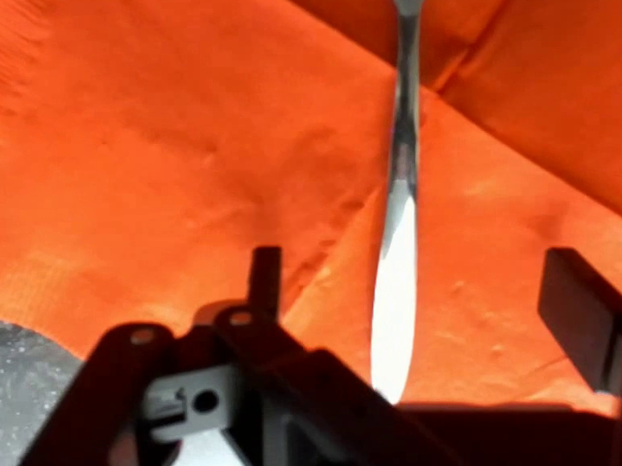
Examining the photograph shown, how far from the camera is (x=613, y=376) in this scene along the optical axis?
0.131m

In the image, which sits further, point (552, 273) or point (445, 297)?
point (445, 297)

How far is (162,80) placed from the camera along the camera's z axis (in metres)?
0.148

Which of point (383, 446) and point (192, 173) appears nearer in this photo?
point (383, 446)

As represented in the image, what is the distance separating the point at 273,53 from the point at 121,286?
3.31 inches

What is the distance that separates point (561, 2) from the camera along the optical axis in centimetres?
14.1

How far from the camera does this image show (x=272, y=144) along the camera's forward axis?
157 mm

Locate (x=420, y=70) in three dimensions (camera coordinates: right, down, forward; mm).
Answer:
(28, -41, 148)

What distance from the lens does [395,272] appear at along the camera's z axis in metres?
0.172

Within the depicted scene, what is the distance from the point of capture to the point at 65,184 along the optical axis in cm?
16.2

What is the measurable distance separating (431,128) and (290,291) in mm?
64

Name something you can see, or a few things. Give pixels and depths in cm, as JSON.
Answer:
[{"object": "orange napkin", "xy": [158, 135], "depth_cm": 15.6}]

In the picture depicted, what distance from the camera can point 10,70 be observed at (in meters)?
0.147

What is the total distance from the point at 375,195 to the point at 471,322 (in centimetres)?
5.4

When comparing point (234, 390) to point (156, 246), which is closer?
point (234, 390)

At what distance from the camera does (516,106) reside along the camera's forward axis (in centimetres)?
15.2

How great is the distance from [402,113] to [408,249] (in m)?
0.039

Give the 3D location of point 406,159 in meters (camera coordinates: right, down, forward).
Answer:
(0.026, -0.020, 0.158)
